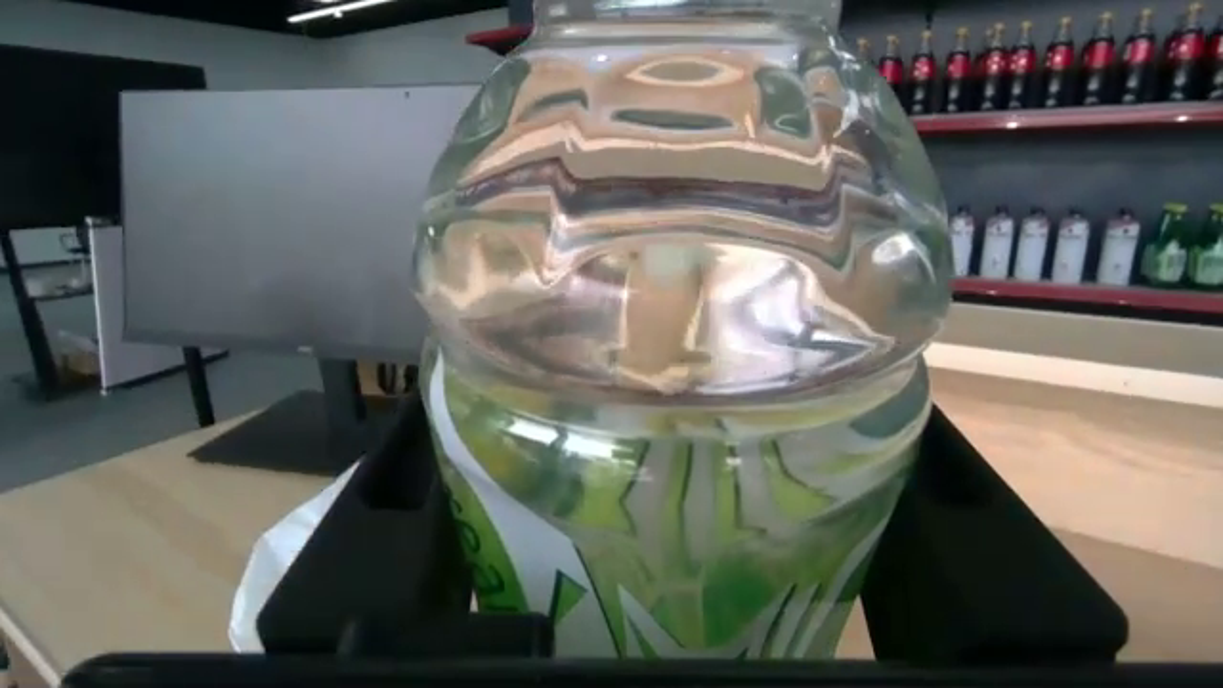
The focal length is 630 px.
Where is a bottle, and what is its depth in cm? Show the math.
Location: (1122, 230)
Endpoints: (1112, 284), (1127, 211)
Apparent size = sqrt((1127 - 1112)^2 + (284 - 211)^2) = 75 px
True size: about 19.3 cm
Distance from the camera = focal length * true size / apparent size = 630 * 19.3 / 75 = 162.1 cm
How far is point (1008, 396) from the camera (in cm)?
52.1
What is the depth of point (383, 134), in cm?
64.8
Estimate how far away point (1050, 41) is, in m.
1.639
